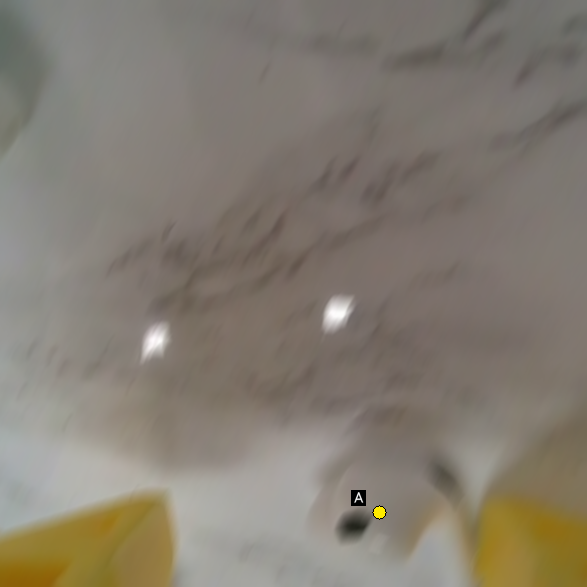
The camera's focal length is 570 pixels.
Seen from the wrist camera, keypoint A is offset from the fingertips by 0.8 cm right.
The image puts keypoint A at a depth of 8.4 cm.
